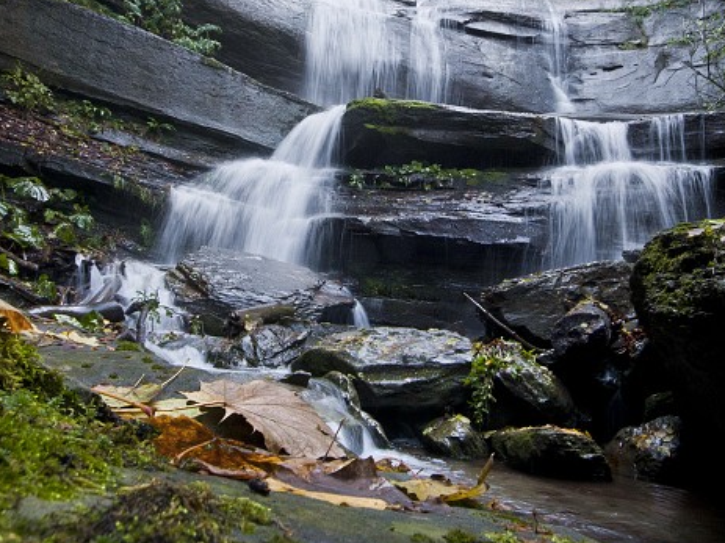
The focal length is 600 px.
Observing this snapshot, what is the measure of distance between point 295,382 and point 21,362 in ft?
11.8

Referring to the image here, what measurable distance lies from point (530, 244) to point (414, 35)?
26.9 ft

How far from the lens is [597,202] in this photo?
10729 mm

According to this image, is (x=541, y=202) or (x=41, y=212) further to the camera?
(x=541, y=202)

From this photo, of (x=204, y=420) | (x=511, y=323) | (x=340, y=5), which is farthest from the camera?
(x=340, y=5)

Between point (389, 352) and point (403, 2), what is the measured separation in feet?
45.4

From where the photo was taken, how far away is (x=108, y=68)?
37.5 feet

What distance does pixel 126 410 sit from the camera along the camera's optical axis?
2.04 meters

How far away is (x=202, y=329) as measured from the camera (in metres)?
7.85

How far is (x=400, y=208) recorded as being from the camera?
36.2ft

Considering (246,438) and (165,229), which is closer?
(246,438)

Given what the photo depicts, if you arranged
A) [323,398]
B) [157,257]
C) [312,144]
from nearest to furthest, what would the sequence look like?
[323,398]
[157,257]
[312,144]

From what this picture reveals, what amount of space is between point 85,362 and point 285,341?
411 centimetres

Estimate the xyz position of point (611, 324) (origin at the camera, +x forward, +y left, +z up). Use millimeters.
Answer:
(7260, -2977, -598)

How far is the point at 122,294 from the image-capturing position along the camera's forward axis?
8257 mm

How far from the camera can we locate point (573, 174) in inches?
442

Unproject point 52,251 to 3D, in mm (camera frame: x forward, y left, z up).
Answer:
(8199, 4176, 315)

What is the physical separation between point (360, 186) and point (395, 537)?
35.5ft

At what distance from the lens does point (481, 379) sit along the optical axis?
6.29m

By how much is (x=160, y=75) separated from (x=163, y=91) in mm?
341

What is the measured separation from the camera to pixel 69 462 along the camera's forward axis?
4.35 ft

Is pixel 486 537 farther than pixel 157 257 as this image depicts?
No

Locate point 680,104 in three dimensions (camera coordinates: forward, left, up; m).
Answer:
(14.28, -7.82, 4.15)
